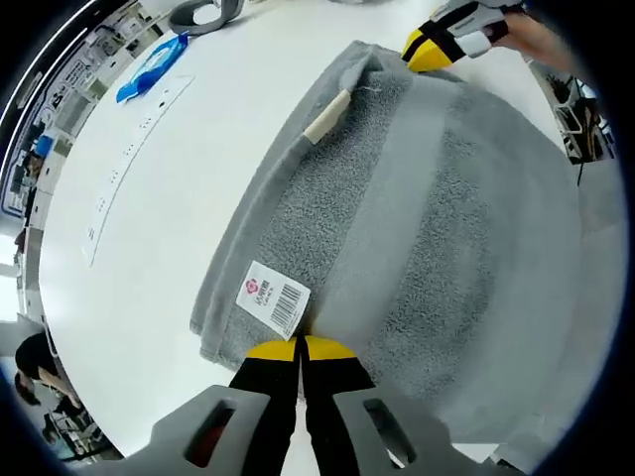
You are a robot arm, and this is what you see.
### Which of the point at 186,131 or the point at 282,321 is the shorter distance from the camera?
It's the point at 282,321.

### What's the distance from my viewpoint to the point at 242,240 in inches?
About 4.9 inches.

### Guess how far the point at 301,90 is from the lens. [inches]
The point at 301,90 sits about 6.0 inches away.

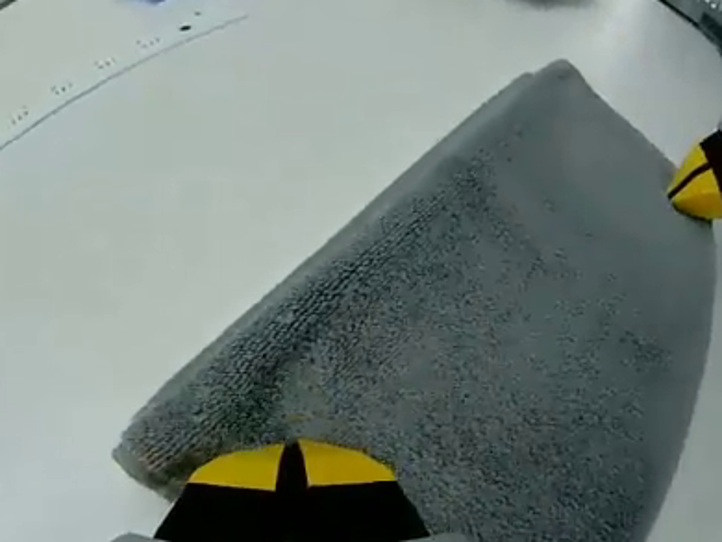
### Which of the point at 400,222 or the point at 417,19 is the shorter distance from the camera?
It's the point at 400,222.

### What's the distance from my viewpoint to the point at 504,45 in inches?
About 11.6 inches.

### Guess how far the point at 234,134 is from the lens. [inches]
The point at 234,134 sits about 7.7 inches away.

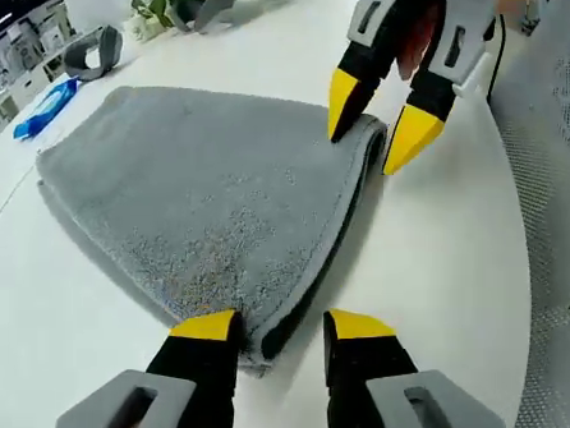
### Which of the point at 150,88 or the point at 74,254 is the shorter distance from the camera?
It's the point at 74,254.

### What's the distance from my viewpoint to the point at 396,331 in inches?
About 4.6 inches.

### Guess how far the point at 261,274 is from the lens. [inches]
The point at 261,274 sits about 5.2 inches away.

